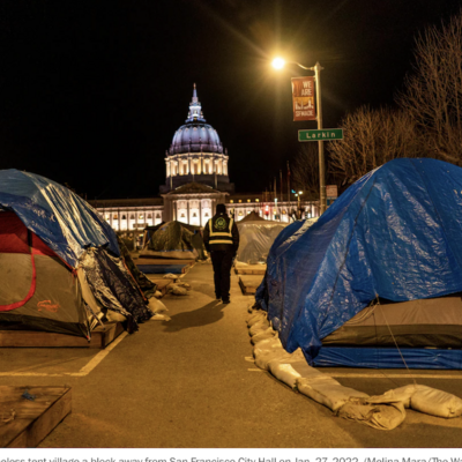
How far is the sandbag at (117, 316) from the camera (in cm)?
696.1
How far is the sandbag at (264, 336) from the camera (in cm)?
637.1
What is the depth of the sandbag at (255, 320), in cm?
757.4
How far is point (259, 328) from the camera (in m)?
6.939
